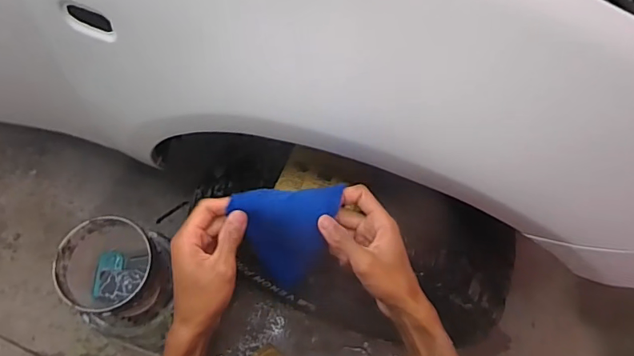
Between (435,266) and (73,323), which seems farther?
(73,323)

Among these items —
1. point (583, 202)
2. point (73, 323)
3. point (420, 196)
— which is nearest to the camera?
point (583, 202)

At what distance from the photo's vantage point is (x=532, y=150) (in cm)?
57.6

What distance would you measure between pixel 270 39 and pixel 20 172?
1645 mm

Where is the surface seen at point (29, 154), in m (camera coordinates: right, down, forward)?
(-1.167, -0.094, 1.814)

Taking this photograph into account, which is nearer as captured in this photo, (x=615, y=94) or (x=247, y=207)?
(x=247, y=207)

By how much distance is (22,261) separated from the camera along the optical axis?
5.298ft

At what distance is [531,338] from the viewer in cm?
161.3

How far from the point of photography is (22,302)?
1570 millimetres

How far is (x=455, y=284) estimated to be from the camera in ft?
2.95

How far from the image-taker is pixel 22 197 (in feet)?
5.81

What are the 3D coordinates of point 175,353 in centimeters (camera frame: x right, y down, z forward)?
(-13.7, 17.0, 43.3)

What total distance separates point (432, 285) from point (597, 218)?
0.34 metres

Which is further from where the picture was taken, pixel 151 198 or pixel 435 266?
pixel 151 198

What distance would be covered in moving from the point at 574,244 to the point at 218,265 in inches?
19.25

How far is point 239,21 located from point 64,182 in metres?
1.48

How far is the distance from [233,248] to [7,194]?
172.7cm

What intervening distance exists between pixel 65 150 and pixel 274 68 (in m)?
1.53

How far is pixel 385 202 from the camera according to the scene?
2.752ft

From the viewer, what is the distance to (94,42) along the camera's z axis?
65.5cm

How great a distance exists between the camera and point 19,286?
1589 mm

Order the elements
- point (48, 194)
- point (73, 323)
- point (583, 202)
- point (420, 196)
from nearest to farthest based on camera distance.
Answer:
point (583, 202), point (420, 196), point (73, 323), point (48, 194)

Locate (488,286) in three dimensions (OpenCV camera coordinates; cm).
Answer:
(35.0, 22.1, 94.4)
